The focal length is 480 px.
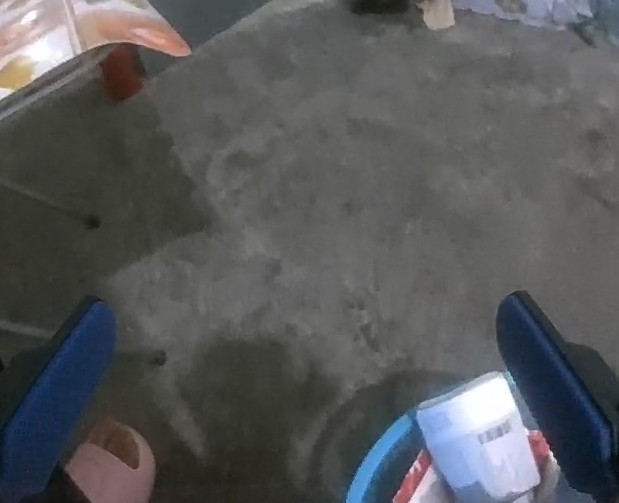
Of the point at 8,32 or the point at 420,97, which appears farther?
the point at 420,97

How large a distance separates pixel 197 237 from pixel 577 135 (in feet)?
2.167

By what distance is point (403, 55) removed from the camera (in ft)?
3.142

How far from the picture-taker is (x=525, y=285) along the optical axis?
567mm

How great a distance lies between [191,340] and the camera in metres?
0.588

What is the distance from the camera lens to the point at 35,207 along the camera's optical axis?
0.792 meters

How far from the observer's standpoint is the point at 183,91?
3.207 ft

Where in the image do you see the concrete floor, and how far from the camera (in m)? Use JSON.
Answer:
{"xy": [409, 163], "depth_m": 0.738}

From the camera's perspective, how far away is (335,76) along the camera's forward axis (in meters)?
0.931

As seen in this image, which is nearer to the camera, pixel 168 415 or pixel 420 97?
pixel 168 415

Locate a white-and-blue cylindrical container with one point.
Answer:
(479, 443)

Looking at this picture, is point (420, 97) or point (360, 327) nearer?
point (360, 327)

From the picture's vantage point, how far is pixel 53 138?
0.940m

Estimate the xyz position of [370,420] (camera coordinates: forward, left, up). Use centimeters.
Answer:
(49.7, -6.5, -18.6)

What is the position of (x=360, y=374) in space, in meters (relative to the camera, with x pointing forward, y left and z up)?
(0.533, -0.057, -0.141)

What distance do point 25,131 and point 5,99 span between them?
3.242 ft

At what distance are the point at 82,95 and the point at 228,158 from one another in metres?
0.533

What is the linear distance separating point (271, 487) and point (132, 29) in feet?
1.461

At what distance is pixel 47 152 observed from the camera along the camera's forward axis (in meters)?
0.906
